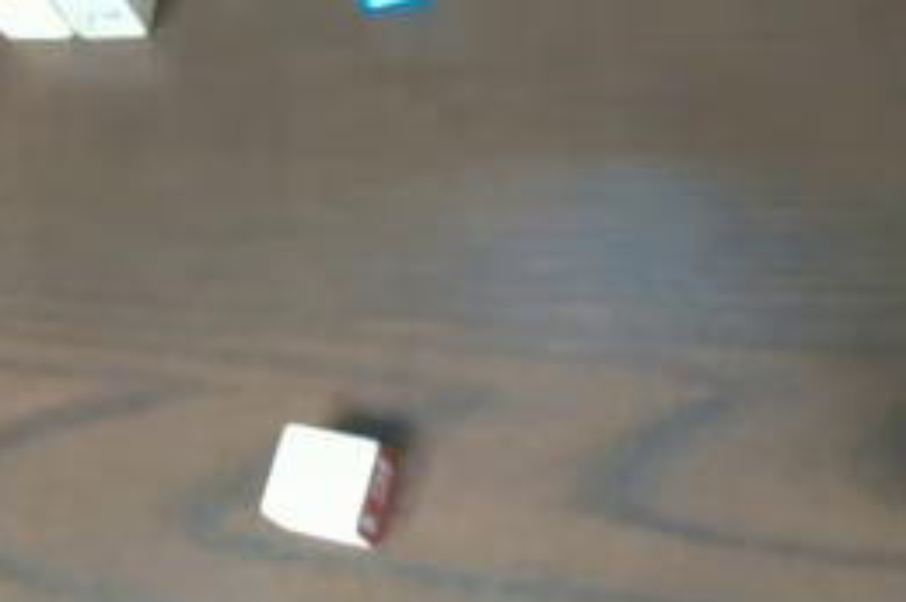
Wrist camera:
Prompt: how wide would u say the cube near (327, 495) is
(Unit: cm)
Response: 3.8

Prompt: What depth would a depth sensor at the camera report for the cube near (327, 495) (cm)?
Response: 35.2

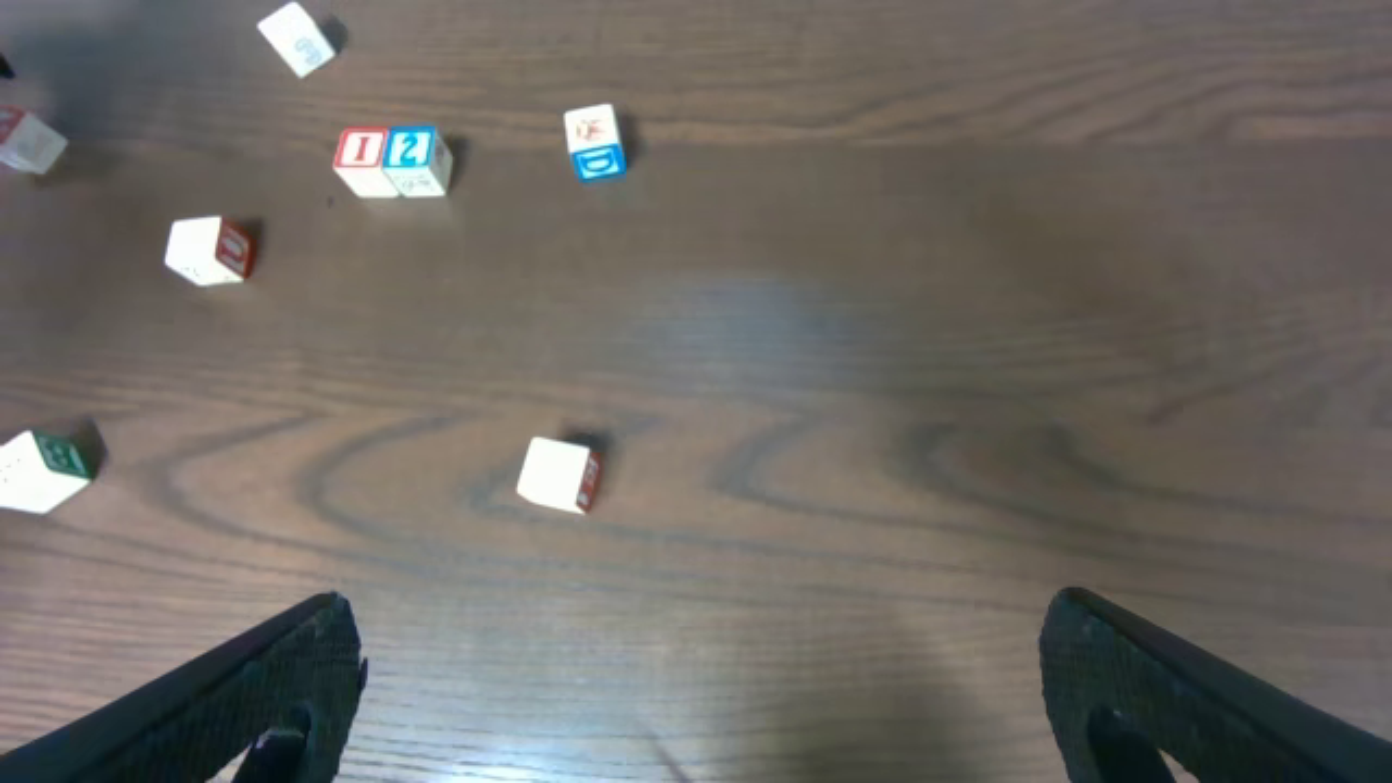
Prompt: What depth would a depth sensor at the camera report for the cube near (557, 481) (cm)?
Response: 35.2

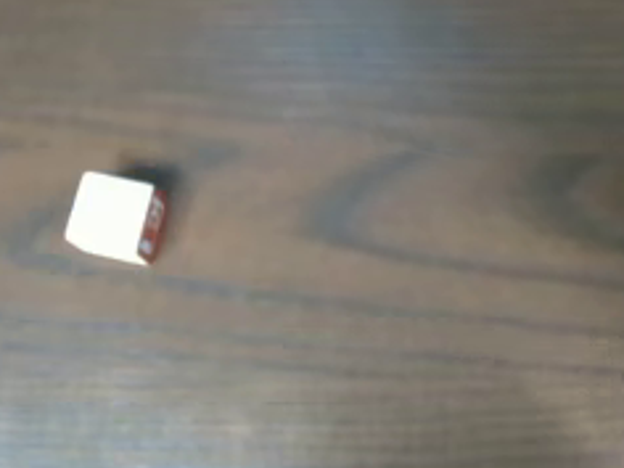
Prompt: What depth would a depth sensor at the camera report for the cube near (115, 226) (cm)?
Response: 35.2

